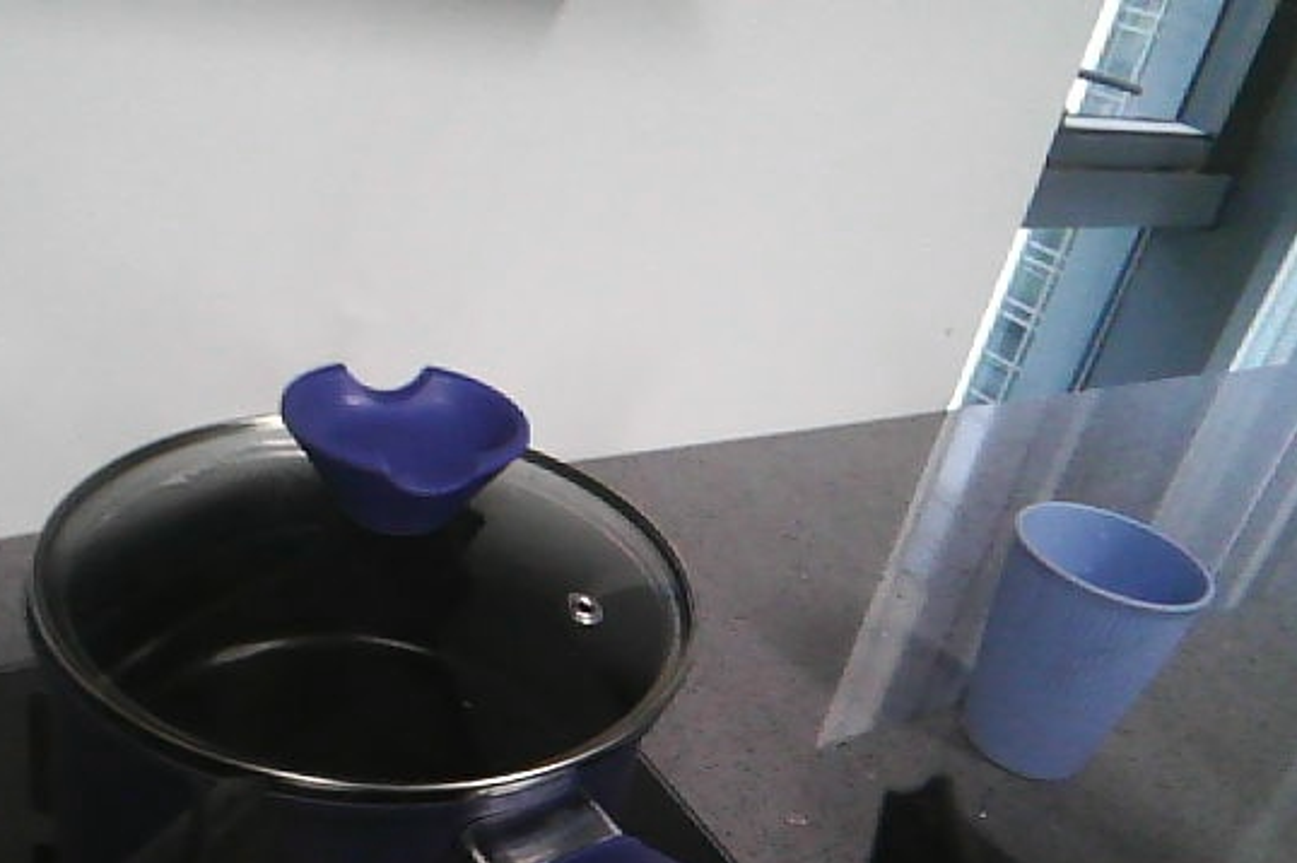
Operator: Depth of the pale blue ribbed cup at column 1095, row 603 from the viewer in centimeters? Round it.
Robot: 46
Operator: How long does the pale blue ribbed cup at column 1095, row 603 measure from end to end in centimeters? Round it.
Robot: 12
